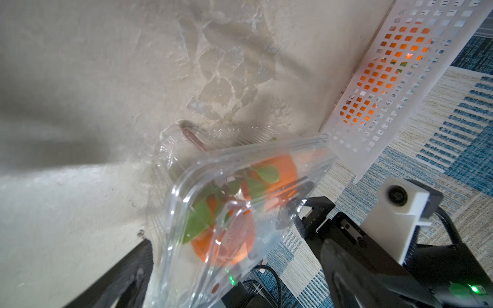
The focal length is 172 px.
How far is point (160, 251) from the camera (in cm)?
10.3
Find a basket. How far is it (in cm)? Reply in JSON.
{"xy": [354, 154], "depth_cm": 30.4}
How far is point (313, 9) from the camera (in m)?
0.151
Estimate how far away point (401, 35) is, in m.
0.263
